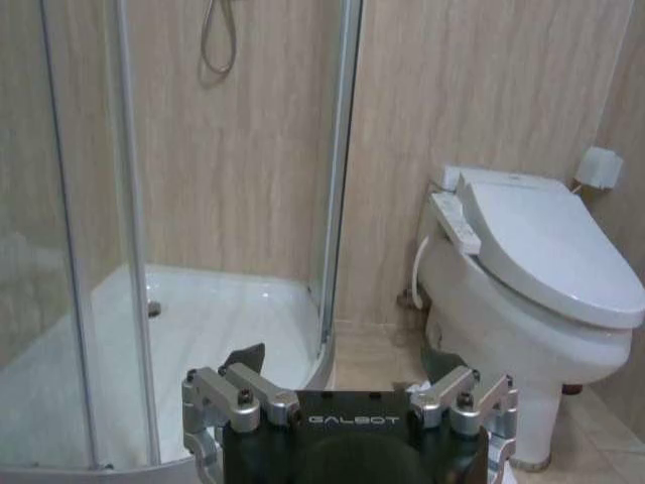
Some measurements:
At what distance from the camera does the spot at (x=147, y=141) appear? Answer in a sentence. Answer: It's roughly 127 centimeters from the lens.
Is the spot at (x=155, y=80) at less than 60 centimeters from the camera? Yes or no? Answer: No.
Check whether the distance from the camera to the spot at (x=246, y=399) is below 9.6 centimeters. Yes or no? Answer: No.
